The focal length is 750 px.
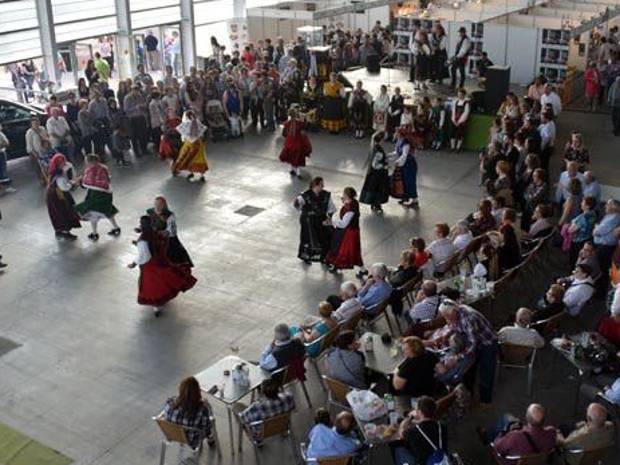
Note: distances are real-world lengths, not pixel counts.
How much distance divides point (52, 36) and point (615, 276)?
17.7 metres

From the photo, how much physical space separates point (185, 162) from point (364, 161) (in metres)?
3.91

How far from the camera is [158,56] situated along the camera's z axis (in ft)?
85.4

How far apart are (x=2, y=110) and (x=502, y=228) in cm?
1079

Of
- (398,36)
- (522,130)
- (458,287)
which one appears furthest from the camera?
(398,36)

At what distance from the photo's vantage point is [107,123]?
641 inches

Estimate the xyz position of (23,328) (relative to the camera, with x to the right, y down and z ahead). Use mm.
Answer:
(-3693, 1242, 9752)

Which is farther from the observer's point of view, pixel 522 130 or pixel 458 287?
pixel 522 130

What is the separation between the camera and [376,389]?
26.9 feet

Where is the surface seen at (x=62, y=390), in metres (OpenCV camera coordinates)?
(-2.77, 1.77, 8.47)

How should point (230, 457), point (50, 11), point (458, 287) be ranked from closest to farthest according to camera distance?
point (230, 457) < point (458, 287) < point (50, 11)

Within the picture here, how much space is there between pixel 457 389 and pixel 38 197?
10.0 metres

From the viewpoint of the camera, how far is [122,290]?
35.2ft

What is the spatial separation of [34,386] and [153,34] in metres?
19.6

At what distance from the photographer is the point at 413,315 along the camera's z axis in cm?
824

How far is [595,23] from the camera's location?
23.7 m

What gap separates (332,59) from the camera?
23.5 metres

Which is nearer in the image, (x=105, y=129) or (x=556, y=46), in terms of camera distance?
(x=105, y=129)

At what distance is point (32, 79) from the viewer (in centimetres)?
2193

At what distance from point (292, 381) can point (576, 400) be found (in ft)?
9.85

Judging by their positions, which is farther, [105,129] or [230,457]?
[105,129]

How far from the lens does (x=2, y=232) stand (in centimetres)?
1276

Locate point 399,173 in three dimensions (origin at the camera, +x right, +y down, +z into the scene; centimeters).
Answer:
(158, -104, 1309)
